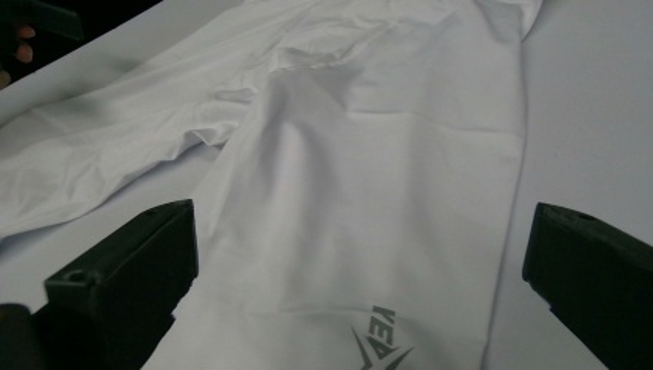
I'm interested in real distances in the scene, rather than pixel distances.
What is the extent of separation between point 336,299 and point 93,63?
45.4 cm

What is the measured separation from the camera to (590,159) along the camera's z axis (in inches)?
6.57

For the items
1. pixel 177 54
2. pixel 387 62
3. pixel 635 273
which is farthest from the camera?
pixel 177 54

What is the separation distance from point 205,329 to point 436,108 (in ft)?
0.61

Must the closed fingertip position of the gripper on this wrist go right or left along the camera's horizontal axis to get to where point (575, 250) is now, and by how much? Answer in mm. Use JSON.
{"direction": "right", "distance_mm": 46}

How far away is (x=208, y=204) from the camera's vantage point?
8.11 inches

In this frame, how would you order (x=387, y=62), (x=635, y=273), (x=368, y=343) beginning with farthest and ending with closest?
1. (x=387, y=62)
2. (x=368, y=343)
3. (x=635, y=273)

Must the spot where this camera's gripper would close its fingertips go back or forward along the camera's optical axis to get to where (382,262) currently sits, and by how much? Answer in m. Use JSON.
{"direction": "forward", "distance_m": 0.047}

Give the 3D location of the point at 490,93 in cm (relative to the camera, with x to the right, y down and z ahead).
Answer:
(10.6, -6.0, 21.4)

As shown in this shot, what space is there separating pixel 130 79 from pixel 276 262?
12.32 inches

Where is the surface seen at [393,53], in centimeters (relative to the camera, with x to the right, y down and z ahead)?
(5.5, -10.7, 26.8)

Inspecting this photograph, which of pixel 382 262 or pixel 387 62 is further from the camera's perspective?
pixel 387 62

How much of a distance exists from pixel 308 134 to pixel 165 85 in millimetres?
206

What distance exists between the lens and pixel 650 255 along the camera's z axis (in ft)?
0.21

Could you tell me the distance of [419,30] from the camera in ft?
0.93

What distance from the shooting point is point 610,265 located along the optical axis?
0.215 ft

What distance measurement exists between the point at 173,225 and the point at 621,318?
9.5cm

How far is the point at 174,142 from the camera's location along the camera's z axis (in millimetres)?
265

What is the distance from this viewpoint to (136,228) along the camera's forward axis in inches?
2.94

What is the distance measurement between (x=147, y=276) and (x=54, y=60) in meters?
0.57

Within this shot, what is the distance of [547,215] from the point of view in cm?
8.1

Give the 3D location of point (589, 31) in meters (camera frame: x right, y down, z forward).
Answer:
(0.181, -0.106, 0.228)

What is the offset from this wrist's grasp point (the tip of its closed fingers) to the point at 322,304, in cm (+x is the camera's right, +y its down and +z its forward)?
(-1.0, 4.7, 4.2)

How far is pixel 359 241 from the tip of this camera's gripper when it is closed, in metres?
0.06

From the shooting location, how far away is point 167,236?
76 millimetres

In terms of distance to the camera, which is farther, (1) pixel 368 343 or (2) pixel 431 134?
(2) pixel 431 134
